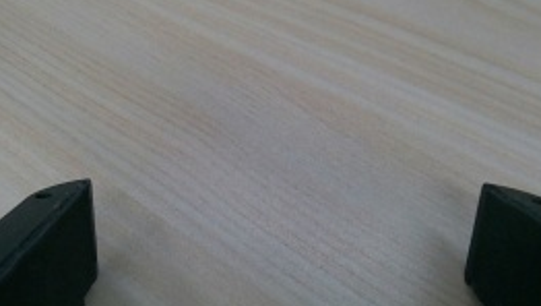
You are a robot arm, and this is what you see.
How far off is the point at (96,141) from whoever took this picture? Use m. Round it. I'd say 0.12 m.
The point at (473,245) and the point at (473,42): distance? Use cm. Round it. Roughly 7 cm in a straight line.
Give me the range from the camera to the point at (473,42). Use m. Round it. 0.14 m, roughly.
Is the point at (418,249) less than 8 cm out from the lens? No.
